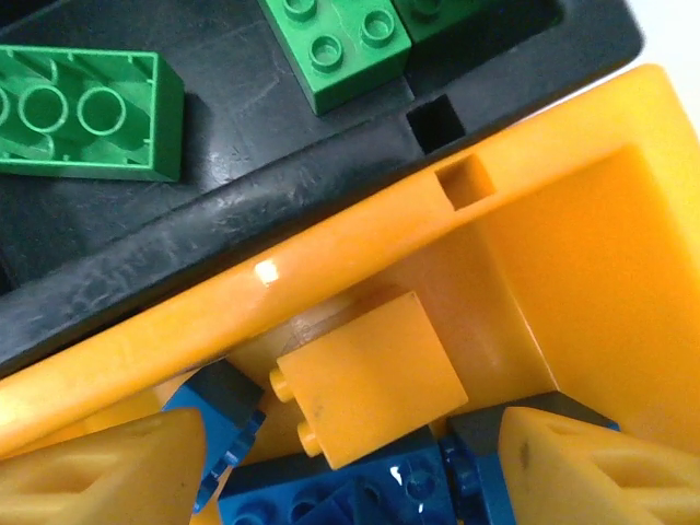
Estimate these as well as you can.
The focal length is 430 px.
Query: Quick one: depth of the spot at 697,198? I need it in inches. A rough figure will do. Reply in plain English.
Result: The distance from the camera to the spot at 697,198 is 3in.
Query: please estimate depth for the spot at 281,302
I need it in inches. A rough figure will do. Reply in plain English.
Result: The depth of the spot at 281,302 is 3in.
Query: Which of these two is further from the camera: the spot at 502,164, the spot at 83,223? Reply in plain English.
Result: Between the spot at 502,164 and the spot at 83,223, the object deeper in the scene is the spot at 83,223.
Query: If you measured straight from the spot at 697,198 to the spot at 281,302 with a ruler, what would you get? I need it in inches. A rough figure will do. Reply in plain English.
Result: distance from the spot at 697,198 to the spot at 281,302 is roughly 3in
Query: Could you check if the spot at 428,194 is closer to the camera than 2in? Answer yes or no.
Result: No
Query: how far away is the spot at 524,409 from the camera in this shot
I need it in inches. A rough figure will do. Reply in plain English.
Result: The spot at 524,409 sits 3in from the camera.
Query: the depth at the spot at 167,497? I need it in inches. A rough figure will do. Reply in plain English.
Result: The range from the camera to the spot at 167,497 is 3in.
